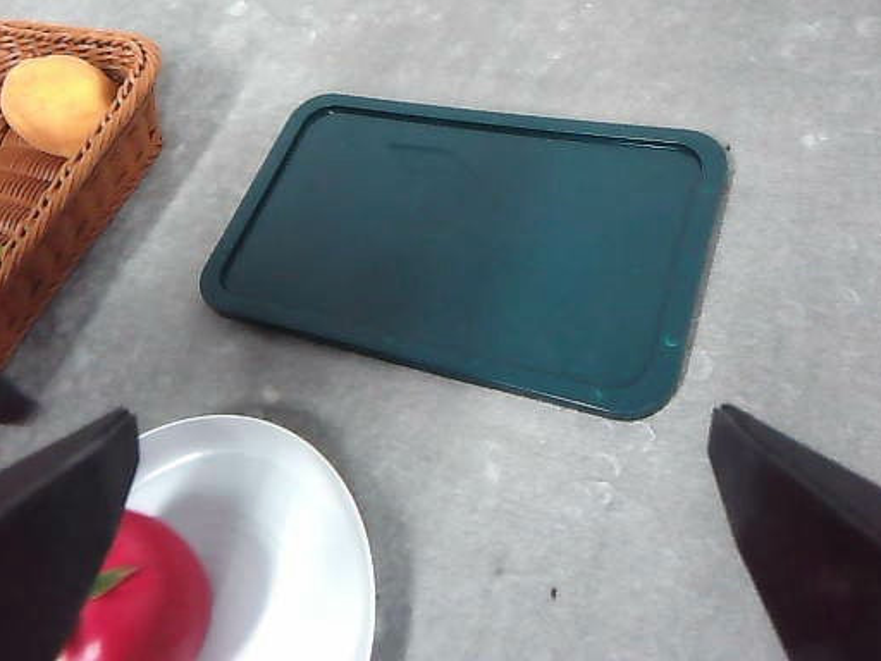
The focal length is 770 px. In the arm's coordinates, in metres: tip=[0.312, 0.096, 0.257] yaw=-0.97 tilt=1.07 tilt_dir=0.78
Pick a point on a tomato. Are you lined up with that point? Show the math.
Tomato: pixel (145, 610)
Spot straight below the gripper: below the image
Error right in the image ~ -0.168 m
Error up in the image ~ 0.024 m
Image right, in the arm's axes = (cos(yaw), sin(yaw)) = (cos(-0.97), sin(-0.97)) = (0.565, -0.825)
Image up, in the arm's axes = (-sin(yaw), cos(yaw)) = (0.825, 0.565)
Move = error right * image right + error up * image up = -0.168 * (0.565, -0.825) + 0.024 * (0.825, 0.565) = (-0.075, 0.152) m
New position = tip + move = (0.312, 0.096) + (-0.075, 0.152) = (0.237, 0.248) m
Length of the move = sqrt((-0.075)**2 + 0.152**2) = 0.169 m
Lined up (within 0.02 m)? 0.169 >= 0.02, so no
